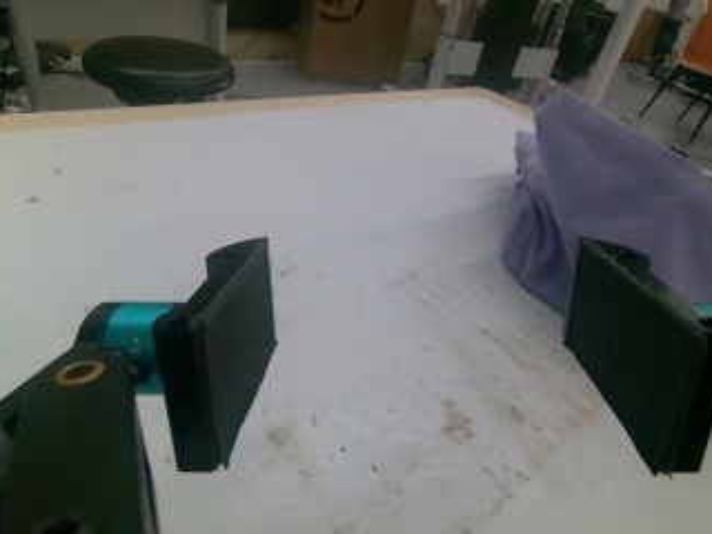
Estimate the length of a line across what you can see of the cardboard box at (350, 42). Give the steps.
True size ~ 55.6 cm
Opposite edges: (299, 42), (406, 42)
Size in the image = 406 - 299 = 107 px
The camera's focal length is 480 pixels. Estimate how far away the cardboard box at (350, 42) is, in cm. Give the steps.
Distance = focal length * true size / size in the image = 480 * 55.6 / 107 = 249.4 cm
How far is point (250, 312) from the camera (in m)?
0.091
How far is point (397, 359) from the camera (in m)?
0.232
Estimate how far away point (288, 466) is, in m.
0.178
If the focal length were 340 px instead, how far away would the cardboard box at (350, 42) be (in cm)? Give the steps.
Distance = focal length * true size / size in the image = 340 * 55.6 / 107 = 176.7 cm
